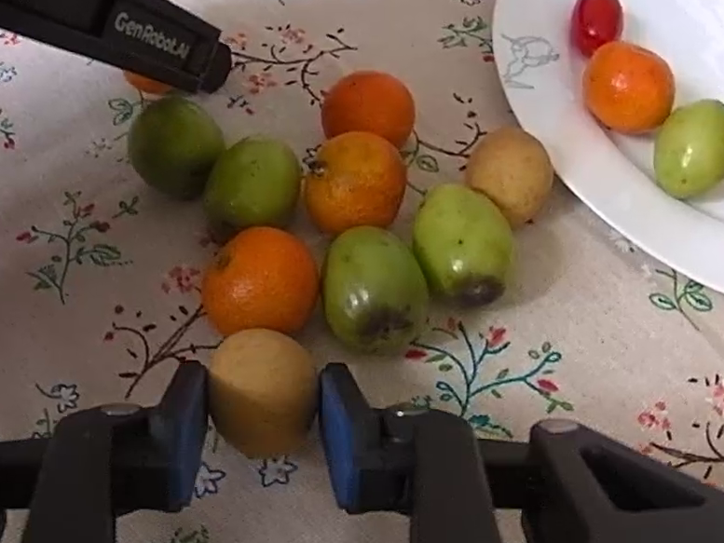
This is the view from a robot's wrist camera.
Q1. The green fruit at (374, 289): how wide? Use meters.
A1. approx. 0.026 meters

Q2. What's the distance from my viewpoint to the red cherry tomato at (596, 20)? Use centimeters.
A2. approx. 22.5 centimeters

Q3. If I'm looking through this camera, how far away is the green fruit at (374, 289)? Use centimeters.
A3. approx. 16.7 centimeters

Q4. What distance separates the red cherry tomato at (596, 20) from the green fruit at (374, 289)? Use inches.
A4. approx. 5.6 inches

